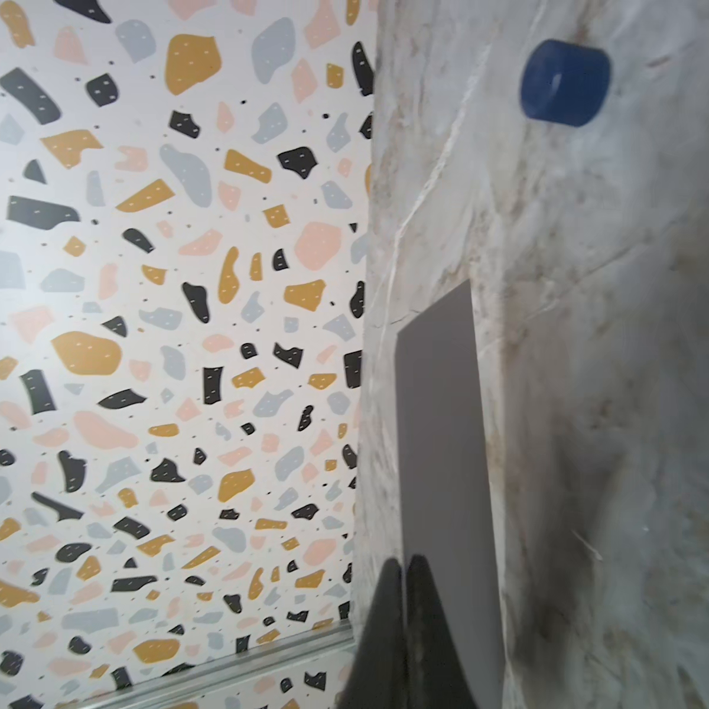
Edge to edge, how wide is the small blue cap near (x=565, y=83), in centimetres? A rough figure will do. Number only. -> 3
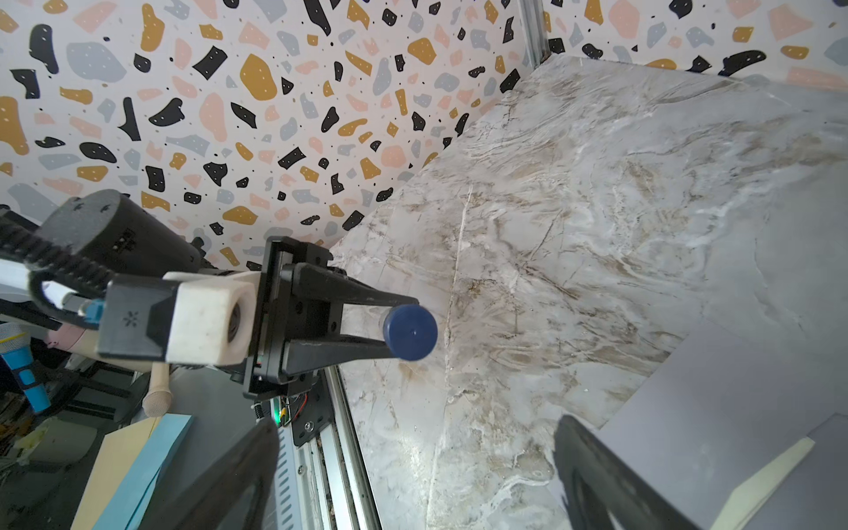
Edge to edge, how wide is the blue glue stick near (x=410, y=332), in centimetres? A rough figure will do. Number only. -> 3
